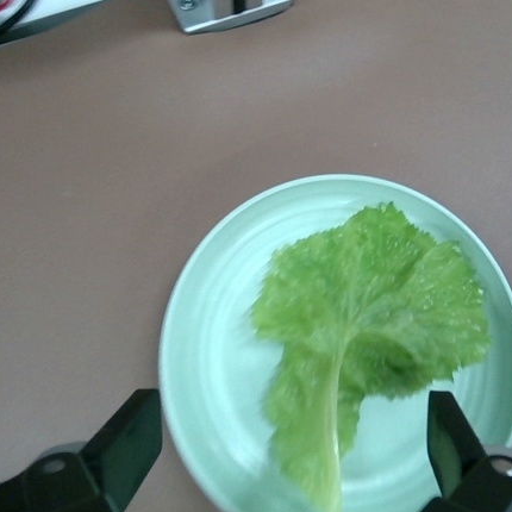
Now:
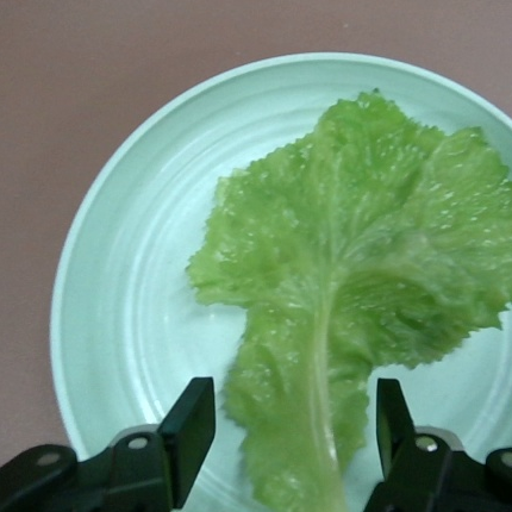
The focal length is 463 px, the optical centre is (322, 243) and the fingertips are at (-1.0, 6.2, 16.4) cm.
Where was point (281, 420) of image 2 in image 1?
[302, 425]
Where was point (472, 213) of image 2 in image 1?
[444, 300]
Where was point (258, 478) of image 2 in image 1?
[283, 461]
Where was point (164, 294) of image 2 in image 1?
[229, 327]
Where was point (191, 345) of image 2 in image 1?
[243, 365]
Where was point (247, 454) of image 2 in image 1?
[275, 444]
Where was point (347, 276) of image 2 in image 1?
[356, 334]
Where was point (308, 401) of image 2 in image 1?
[323, 415]
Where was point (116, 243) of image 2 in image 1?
[203, 289]
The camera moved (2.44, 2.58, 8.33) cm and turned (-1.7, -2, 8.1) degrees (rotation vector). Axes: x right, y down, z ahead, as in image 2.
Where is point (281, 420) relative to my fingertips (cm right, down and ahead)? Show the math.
Same point in image 1: (302, 425)
Lens distortion: small
With the camera's turn undone = (302, 425) rotated by (1.7, 2, -8.1) degrees = (343, 409)
Parallax in x = 343 - 281 = 62 px
Pixels from centre = 343 - 322 = 21 px
Depth = (focal length * move right - pixels from centre * move ahead) / parallax = (463 * 2.44 - 21 * 8.33) / 62 = (1129.72 - 174.93) / 62 = 954.79 / 62 = 15.4 cm
Right of the camera = (x - centre x) * depth / focal length = (281 - 322) * 15.4 / 463 = -1.4 cm
Down from the camera = (y - centre y) * depth / focal length = (420 - 243) * 15.4 / 463 = 5.9 cm
Offset = (right, down, depth) - fingertips = (-1.4, 5.9, 15.4) - (-1.0, 6.2, 16.4) = (-0.4, -0.3, -1.0) cm
If I closed now, would that point be between the fingertips? yes
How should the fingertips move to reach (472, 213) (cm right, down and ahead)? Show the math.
Same point in image 1: (444, 300)
Lens distortion: small
With the camera's turn undone = (444, 300) rotated by (1.7, 2, -8.1) degrees = (467, 268)
Parallax in y = 268 - 213 = 55 px
Pixels from centre = 268 - 243 = 25 px
Depth = (focal length * move down - pixels from centre * move ahead) / parallax = (463 * 2.58 - 25 * 8.33) / 55 = (1194.54 - 208.25) / 55 = 986.29 / 55 = 17.9 cm
Right of the camera = (x - centre x) * depth / focal length = (472 - 322) * 17.9 / 463 = 5.8 cm
Down from the camera = (y - centre y) * depth / focal length = (213 - 243) * 17.9 / 463 = -1.2 cm
Offset = (right, down, depth) - fingertips = (5.8, -1.2, 17.9) - (-1.0, 6.2, 16.4) = (6.8, -7.4, 1.5) cm
If I closed now, would that point be between the fingertips? no
